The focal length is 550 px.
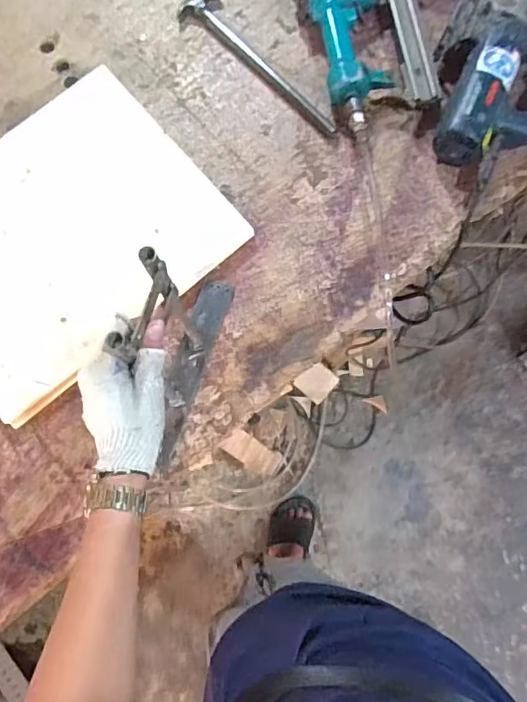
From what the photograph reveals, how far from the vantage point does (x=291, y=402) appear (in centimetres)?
138.9

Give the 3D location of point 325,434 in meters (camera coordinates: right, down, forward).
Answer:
(0.151, 0.204, 1.347)

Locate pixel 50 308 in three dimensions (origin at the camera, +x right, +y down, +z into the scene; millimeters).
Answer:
(-264, -52, 683)

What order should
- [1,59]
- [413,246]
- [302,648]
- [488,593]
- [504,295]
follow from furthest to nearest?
1. [504,295]
2. [488,593]
3. [1,59]
4. [413,246]
5. [302,648]

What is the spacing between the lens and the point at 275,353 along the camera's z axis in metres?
0.682

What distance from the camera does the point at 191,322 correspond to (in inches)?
26.93

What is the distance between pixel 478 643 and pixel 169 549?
2.389ft

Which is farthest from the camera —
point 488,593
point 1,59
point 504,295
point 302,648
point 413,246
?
point 504,295

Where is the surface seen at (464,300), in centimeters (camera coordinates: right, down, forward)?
(47.7, -11.8, 134.3)

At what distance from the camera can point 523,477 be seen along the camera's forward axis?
1313 mm

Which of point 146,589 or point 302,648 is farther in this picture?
point 146,589

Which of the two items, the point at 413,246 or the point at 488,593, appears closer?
the point at 413,246

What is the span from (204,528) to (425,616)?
0.542m

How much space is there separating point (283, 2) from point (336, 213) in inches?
12.95

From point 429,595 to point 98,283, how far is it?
1.030 meters

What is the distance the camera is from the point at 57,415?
26.32 inches

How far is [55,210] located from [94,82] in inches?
7.73

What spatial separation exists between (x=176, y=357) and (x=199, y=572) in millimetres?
818

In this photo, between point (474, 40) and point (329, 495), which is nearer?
point (474, 40)

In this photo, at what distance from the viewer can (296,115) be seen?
758mm

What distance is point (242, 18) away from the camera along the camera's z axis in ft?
2.619

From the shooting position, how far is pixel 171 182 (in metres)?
0.723

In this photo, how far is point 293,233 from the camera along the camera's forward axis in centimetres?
71.8
